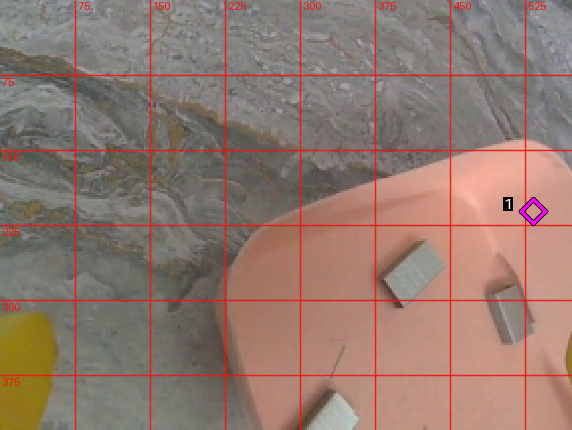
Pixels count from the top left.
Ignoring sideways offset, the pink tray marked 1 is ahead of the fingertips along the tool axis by 9.6 centimetres.
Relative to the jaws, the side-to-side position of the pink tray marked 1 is 8.4 centimetres to the right.
